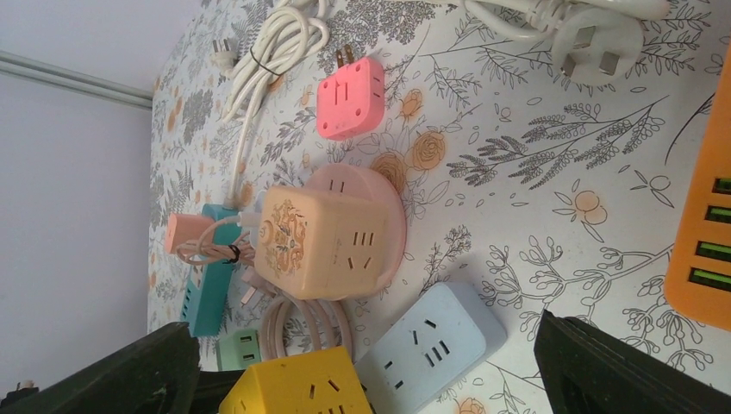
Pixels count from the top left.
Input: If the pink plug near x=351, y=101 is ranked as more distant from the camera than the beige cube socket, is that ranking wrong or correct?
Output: correct
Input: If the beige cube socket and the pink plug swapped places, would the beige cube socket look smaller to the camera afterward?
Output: yes
